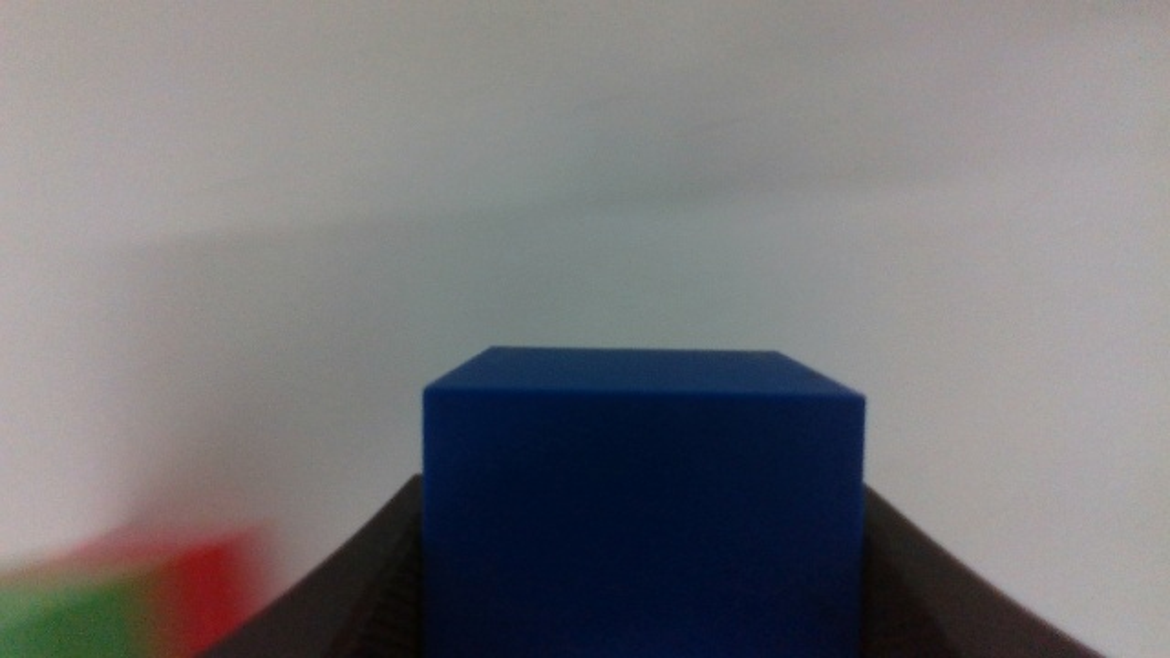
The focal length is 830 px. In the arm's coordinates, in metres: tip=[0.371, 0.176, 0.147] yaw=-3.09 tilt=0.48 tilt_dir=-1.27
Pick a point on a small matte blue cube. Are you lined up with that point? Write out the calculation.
Small matte blue cube: at (644, 472)
Spot straight below the gripper: (631, 547)
Gap right in the picture ≈ 0.002 m
Gap up in the picture ≈ 0.011 m
Picture right, in the arm's axes = (cos(yaw), sin(yaw)) = (cos(-3.09), sin(-3.09)) = (-0.999, -0.052)
Picture up, in the arm's axes = (-sin(yaw), cos(yaw)) = (0.052, -0.999)
Move = gap right × picture right + gap up × picture up = 0.002 × (-0.999, -0.052) + 0.011 × (0.052, -0.999) = (-0.001, -0.011) m
New position = tip + move = (0.371, 0.176) + (-0.001, -0.011) = (0.370, 0.165) m
Length of the move = √((-0.001)² + (-0.011)²) = 0.011 m
Lined up (within 0.02 m)? 0.011 < 0.02, so yes
